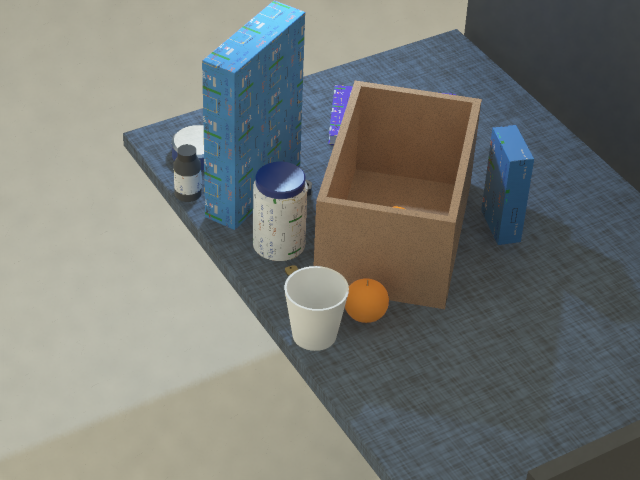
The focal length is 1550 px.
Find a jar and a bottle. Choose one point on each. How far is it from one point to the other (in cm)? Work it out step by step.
Jar: at (279, 211), depth ~ 228.3 cm
Bottle: at (187, 174), depth ~ 241.6 cm
Gap in the image plane ~ 15.9 cm
Depth gap = 241.6 - 228.3 = 13.3 cm
Distance = sqrt(gap in the image plane**2 + depth gap**2) = sqrt(15.9**2 + 13.3**2) = 20.7 cm
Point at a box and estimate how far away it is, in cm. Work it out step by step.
Location: (507, 184)
Edge pixels: (499, 244), (515, 125)
Size in pixels = sqrt((515 - 499)**2 + (244 - 125)**2) = 120 px
Real size ~ 18.7 cm
Depth = focal length * real size / size in pixels = 1550 * 18.7 / 120 = 241.5 cm
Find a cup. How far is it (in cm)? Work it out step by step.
Location: (315, 305)
Edge pixels: (300, 346), (322, 267)
Size in pixels = sqrt((322 - 300)**2 + (346 - 267)**2) = 82 px
Real size ~ 11.7 cm
Depth = focal length * real size / size in pixels = 1550 * 11.7 / 82 = 221.2 cm
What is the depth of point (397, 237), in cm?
221.8
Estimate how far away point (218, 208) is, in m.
2.397
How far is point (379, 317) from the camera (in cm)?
224.4
